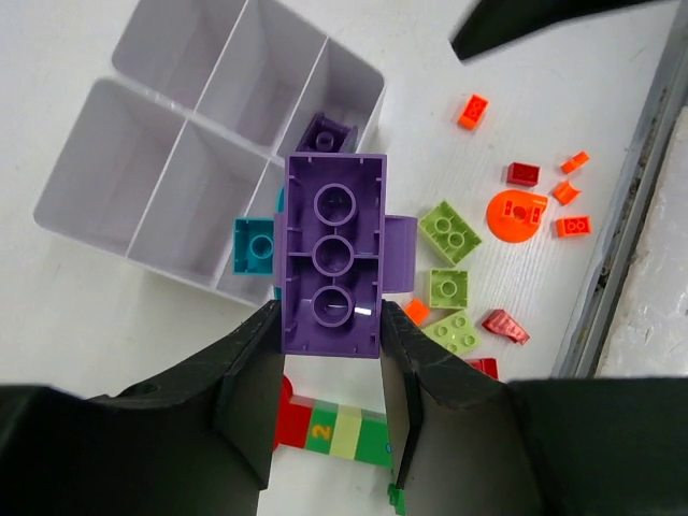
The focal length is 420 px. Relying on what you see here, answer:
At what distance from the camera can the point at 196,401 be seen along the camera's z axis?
64 mm

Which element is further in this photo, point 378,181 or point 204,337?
point 204,337

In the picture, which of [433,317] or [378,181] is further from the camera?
[433,317]

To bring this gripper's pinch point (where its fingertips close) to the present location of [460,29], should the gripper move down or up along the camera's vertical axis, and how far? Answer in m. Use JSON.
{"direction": "up", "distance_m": 0.086}

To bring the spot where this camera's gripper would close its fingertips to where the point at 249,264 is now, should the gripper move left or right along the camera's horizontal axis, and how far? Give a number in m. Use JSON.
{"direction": "left", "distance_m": 0.048}

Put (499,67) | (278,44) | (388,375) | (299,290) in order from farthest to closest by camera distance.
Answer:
(499,67), (278,44), (299,290), (388,375)

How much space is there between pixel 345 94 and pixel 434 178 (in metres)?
0.105

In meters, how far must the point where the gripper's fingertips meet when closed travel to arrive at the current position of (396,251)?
0.038

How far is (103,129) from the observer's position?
25.4 cm

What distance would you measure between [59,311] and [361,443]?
0.907ft

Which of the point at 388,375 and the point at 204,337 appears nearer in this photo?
the point at 388,375

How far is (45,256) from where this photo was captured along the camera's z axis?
0.361m

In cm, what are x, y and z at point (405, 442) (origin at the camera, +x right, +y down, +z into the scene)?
(1.2, 3.6, 8.4)

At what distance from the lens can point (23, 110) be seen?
37.4cm

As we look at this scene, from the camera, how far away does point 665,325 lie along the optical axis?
35.4 cm

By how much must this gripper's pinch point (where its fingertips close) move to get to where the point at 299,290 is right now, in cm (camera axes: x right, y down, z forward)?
(-1.0, -0.7, -1.1)

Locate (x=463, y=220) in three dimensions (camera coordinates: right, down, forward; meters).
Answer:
(0.095, -0.035, 0.342)

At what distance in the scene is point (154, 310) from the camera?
35.6 cm

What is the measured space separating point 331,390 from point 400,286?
207 mm

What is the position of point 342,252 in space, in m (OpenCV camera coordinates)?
(-0.002, -0.004, 0.136)

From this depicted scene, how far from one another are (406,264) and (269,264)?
0.295ft

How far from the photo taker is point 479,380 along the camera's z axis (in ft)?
0.256

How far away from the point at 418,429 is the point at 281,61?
334 mm

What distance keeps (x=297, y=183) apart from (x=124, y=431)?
9.8 centimetres

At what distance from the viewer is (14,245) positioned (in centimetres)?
36.1

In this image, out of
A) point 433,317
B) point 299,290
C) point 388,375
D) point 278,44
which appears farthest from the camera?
point 433,317

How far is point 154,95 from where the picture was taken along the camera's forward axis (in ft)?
0.807
